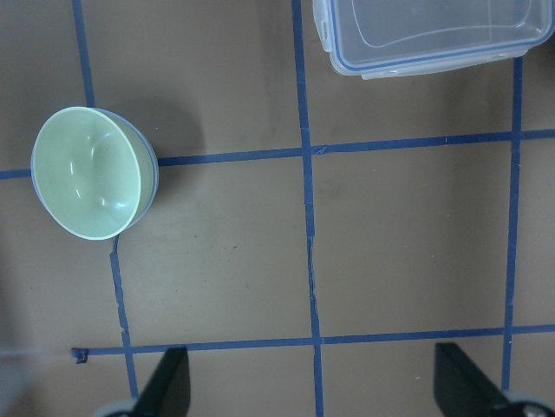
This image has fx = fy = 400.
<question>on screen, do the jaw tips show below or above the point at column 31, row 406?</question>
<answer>above</answer>
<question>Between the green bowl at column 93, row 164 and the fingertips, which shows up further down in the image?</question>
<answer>the fingertips</answer>
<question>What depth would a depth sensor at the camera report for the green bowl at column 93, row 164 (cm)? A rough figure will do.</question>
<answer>47 cm</answer>
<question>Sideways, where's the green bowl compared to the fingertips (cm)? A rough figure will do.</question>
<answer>23 cm left</answer>
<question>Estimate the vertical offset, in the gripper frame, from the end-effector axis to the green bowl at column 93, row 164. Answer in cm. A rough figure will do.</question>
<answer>8 cm up</answer>
